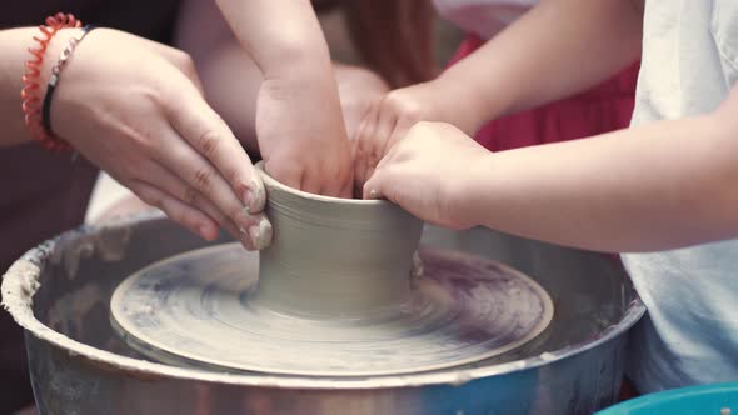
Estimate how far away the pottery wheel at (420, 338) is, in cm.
119.1
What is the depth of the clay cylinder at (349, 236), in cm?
117.9
